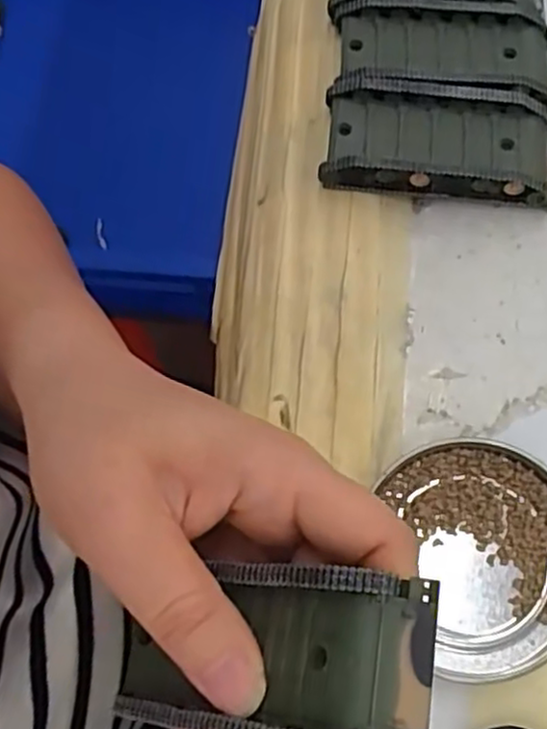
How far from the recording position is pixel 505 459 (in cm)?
24.8

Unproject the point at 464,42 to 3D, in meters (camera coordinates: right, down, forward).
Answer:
(0.086, -0.140, 0.314)

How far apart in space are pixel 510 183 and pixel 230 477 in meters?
0.165

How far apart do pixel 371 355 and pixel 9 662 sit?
17.6 cm

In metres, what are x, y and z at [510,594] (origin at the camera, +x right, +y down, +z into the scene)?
(0.082, 0.079, 0.234)

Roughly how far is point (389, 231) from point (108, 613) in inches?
8.29

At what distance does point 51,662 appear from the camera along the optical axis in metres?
0.303

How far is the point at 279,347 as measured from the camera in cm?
27.7

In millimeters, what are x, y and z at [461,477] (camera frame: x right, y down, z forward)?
(69, 41, 250)

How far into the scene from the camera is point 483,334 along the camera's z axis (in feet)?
0.895

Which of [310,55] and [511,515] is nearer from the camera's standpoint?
[511,515]

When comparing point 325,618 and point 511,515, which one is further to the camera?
point 511,515

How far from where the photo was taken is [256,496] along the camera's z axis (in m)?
0.194

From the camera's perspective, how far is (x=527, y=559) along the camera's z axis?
238mm

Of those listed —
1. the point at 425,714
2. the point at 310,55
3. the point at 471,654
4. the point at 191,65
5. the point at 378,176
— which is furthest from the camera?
the point at 191,65

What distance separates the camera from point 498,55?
0.307 meters

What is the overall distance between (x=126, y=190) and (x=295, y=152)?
530mm

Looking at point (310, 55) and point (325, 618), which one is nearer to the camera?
point (325, 618)

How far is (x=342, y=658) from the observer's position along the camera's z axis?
171 millimetres

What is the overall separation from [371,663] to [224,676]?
0.038m

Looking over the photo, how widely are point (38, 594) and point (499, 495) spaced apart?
0.605ft

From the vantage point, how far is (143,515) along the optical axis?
0.616 ft

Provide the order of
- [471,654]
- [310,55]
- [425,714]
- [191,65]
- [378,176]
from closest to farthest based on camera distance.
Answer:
[425,714], [471,654], [378,176], [310,55], [191,65]
